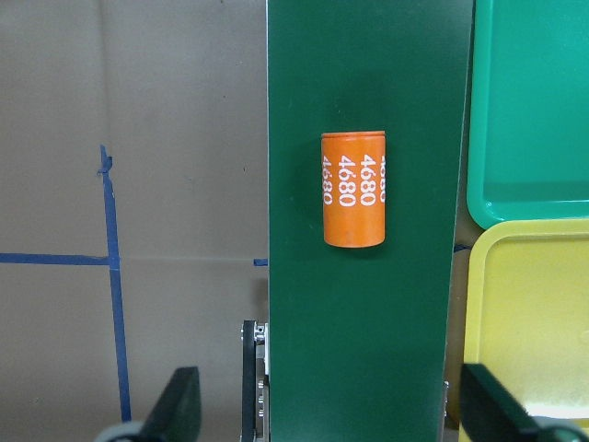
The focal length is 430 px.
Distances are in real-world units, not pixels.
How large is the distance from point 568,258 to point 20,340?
0.554 meters

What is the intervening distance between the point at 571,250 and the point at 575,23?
20.5 centimetres

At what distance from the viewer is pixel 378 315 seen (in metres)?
0.349

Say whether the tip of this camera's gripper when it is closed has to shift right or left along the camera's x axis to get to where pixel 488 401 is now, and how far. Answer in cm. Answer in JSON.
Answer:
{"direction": "right", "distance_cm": 4.4}

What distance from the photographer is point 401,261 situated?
0.339m

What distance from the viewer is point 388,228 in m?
0.334

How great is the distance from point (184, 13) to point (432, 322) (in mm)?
339

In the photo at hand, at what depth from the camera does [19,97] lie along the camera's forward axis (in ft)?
1.271

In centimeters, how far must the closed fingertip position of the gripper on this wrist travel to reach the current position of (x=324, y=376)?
21.4

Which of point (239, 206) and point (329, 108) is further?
point (239, 206)

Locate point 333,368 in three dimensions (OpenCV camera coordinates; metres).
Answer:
(0.028, 0.127, 0.359)

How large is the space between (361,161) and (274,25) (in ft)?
0.382

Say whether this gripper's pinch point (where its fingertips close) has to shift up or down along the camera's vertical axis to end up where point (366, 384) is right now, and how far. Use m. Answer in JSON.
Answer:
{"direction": "down", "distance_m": 0.081}

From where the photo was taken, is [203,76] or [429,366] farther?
[203,76]

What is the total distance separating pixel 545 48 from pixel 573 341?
28.7cm

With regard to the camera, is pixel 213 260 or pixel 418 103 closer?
pixel 418 103

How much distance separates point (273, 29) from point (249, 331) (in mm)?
251

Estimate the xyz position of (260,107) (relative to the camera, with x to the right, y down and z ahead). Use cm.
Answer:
(-3.6, -10.1, 38.7)

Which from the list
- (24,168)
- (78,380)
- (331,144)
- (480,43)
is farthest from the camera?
(78,380)

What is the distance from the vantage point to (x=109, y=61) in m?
0.381

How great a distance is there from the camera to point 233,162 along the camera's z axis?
397 millimetres

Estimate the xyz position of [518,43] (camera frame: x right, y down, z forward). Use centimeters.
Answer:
(19.1, -15.3, 37.1)

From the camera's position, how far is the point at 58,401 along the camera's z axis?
0.448 m

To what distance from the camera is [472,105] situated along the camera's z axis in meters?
0.358

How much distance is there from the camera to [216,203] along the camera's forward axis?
1.329 feet

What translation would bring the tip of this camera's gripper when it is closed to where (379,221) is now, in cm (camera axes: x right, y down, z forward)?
(4.8, -5.8, 15.6)

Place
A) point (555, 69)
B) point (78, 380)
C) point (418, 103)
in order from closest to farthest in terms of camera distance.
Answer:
point (418, 103) → point (555, 69) → point (78, 380)
